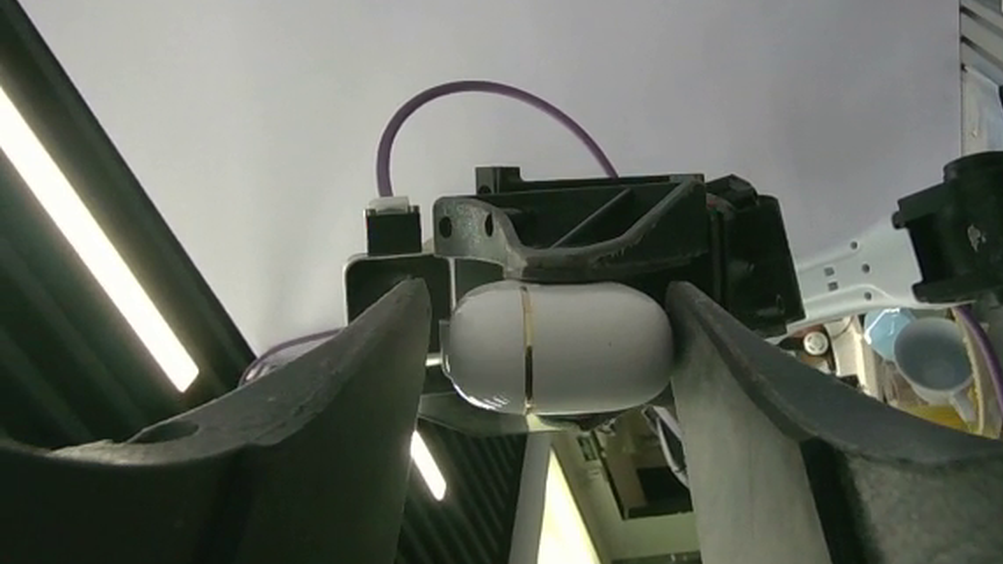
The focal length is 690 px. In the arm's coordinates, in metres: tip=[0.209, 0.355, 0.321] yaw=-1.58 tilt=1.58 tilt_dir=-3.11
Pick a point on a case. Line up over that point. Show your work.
Case: pixel (562, 345)
Spot straight below the gripper: (550, 283)
Offset right in the image ≈ -0.013 m
Offset up in the image ≈ 0.021 m (measured parallel to the ground, though from here the point appears below the landing spot)
Image right, in the arm's axes = (cos(yaw), sin(yaw)) = (cos(-1.58), sin(-1.58)) = (-0.009, -1.000)
Image up, in the arm's axes = (-sin(yaw), cos(yaw)) = (1.000, -0.009)
Move = offset right × image right + offset up × image up = -0.013 × (-0.009, -1.000) + 0.021 × (1.000, -0.009) = (0.021, 0.013) m
Target = tip + move = (0.209, 0.355) + (0.021, 0.013) = (0.230, 0.368) m
Distance to move = √(0.021² + 0.013²) = 0.025 m
Already lined up (within 0.02 m)? 0.025 ≥ 0.02, so no
